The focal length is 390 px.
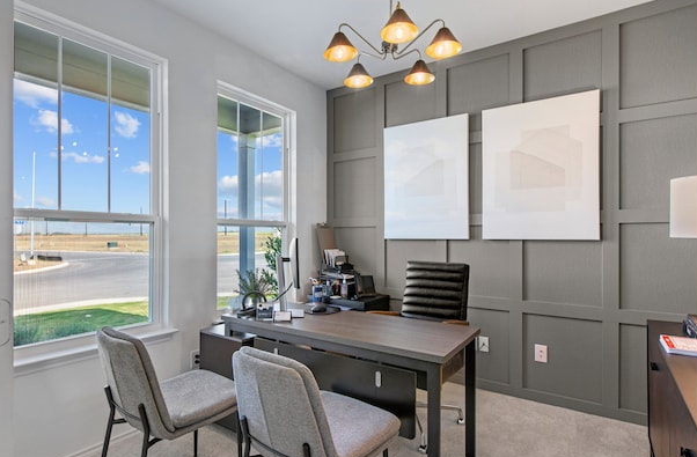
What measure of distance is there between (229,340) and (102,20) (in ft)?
6.97

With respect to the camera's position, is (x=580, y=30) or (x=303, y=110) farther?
(x=303, y=110)

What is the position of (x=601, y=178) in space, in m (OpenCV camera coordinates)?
(1.82, -0.36, 2.87)

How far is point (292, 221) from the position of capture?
12.7ft

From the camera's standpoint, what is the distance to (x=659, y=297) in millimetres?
2689

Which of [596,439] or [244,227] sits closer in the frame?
[596,439]

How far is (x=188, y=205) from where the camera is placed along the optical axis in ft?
9.41

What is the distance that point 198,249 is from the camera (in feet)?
9.64

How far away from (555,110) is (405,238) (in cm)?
160

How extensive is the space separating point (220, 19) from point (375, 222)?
7.21 feet

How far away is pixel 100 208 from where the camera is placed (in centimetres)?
245

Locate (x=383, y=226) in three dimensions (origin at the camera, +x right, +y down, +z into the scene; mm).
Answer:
(347, -21, 3903)

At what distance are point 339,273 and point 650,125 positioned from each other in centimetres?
268

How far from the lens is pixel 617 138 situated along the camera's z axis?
2.83m

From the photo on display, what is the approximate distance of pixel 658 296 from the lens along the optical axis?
2.69 meters

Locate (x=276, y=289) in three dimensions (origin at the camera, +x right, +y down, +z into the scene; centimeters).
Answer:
(-66, 56, 357)

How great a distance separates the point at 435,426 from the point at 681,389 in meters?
0.91

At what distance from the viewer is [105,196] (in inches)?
97.8

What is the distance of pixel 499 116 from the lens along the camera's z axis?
10.6 ft

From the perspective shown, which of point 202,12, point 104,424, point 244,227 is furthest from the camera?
point 244,227

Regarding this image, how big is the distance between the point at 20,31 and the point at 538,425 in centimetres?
398

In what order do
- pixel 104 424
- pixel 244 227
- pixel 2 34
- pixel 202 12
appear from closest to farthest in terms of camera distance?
pixel 2 34
pixel 104 424
pixel 202 12
pixel 244 227

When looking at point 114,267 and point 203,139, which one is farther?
point 203,139
